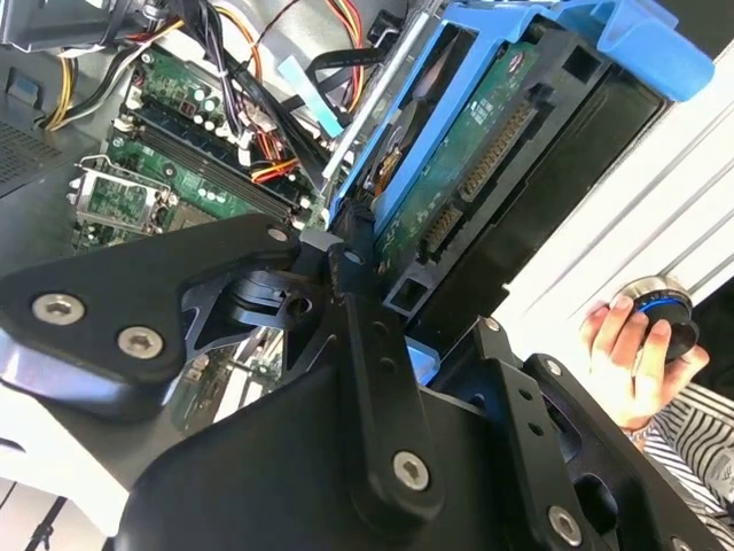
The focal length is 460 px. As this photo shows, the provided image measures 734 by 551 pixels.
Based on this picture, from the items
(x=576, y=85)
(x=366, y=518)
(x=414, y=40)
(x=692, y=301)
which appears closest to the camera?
(x=366, y=518)

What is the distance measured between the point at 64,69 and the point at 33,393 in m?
0.331

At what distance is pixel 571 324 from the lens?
0.464 meters

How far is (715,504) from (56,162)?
2.937ft

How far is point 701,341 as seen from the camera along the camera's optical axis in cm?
66.8

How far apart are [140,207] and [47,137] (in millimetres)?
82

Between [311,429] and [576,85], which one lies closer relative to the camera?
[311,429]

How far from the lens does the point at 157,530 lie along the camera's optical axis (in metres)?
0.049

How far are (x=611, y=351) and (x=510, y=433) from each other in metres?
0.399

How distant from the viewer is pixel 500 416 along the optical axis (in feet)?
0.279

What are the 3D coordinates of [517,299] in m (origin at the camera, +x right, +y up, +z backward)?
(0.151, -0.025, -0.450)

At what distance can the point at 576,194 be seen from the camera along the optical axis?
0.343 feet

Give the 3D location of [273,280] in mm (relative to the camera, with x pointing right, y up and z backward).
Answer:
(-21, -2, -103)

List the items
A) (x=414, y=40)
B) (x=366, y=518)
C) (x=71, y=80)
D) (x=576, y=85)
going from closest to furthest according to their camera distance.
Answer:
1. (x=366, y=518)
2. (x=576, y=85)
3. (x=414, y=40)
4. (x=71, y=80)

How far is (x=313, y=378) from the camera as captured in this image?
7.9 cm

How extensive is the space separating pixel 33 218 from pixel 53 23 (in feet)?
0.526

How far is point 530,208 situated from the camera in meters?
0.108

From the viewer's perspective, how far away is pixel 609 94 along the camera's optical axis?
0.093 metres

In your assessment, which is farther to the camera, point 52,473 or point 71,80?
point 71,80

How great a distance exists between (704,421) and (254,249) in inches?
32.57

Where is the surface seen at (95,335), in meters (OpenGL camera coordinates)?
(-0.038, -0.009, -0.063)

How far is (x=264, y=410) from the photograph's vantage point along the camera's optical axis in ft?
0.227

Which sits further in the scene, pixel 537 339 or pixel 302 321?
pixel 537 339
